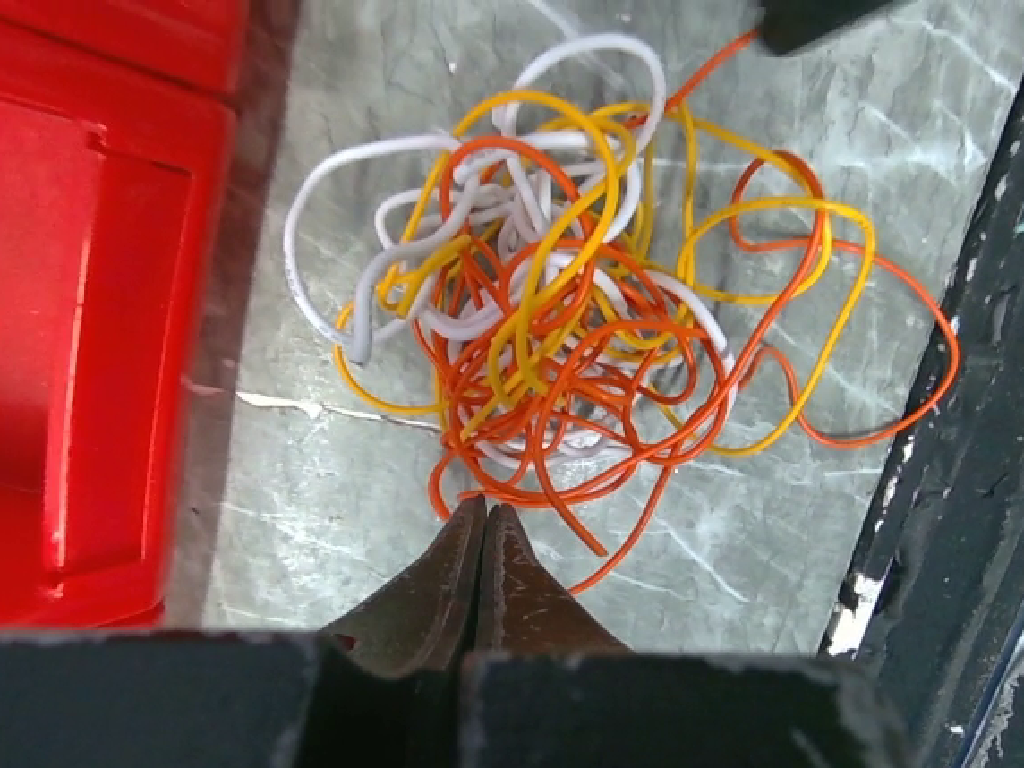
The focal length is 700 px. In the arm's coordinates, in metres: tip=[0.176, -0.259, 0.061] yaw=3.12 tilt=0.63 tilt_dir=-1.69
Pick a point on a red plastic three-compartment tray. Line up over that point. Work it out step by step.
Red plastic three-compartment tray: at (93, 120)
Where the gripper would land: (486, 466)
Error right in the image ≈ -0.073 m
Error up in the image ≈ 0.076 m
Image right, in the arm's axes = (cos(yaw), sin(yaw)) = (cos(3.12), sin(3.12)) = (-1.000, 0.022)
Image up, in the arm's axes = (-sin(yaw), cos(yaw)) = (-0.022, -1.000)
Move = error right × image right + error up × image up = -0.073 × (-1.000, 0.022) + 0.076 × (-0.022, -1.000) = (0.071, -0.078) m
Target = tip + move = (0.176, -0.259) + (0.071, -0.078) = (0.247, -0.337) m
Distance to move = √(0.071² + (-0.078)²) = 0.105 m
Lined up before moving (within 0.02 m)? 0.105 ≥ 0.02, so no
